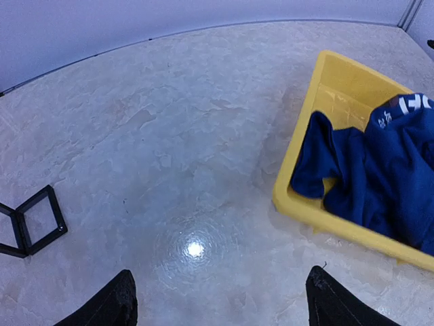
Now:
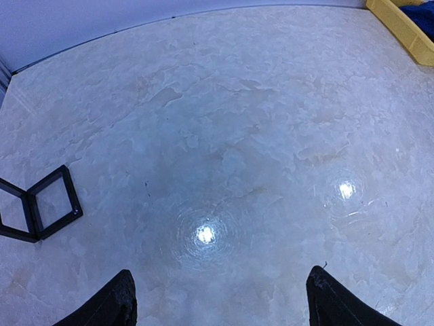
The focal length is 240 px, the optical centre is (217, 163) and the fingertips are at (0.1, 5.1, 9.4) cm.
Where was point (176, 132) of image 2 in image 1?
[151, 152]
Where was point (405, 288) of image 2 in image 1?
[380, 292]
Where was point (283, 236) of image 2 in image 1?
[253, 246]
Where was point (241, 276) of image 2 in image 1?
[213, 285]
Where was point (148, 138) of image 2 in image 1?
[125, 159]
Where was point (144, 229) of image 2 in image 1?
[123, 243]
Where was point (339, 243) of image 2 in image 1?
[308, 251]
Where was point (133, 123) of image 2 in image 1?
[112, 144]
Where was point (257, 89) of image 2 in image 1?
[227, 108]
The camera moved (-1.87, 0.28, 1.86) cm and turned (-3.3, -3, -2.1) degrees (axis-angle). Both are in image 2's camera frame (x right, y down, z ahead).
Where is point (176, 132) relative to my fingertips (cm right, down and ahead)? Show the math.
In image 1: (151, 152)
Lens distortion: too large to triangulate
Depth ≈ 27.6 cm
Right of the camera = (x - centre x) · depth / focal length = (176 - 217) · 27.6 / 240 = -4.7 cm
Down from the camera = (y - centre y) · depth / focal length = (132 - 163) · 27.6 / 240 = -3.6 cm
From the fingertips = (right, down, depth) - fingertips = (-4.7, -3.6, 27.6) - (0.1, 5.1, 9.4) = (-4.8, -8.7, 18.2) cm
Between the fingers? no
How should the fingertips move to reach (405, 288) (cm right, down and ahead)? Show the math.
In image 1: (380, 292)
Lens distortion: too large to triangulate
Depth ≈ 19.0 cm
Right of the camera ≈ 21.7 cm
Down from the camera ≈ 14.5 cm
From the fingertips = (right, down, depth) - fingertips = (21.7, 14.5, 19.0) - (0.1, 5.1, 9.4) = (21.6, 9.4, 9.6) cm
Between the fingers? no
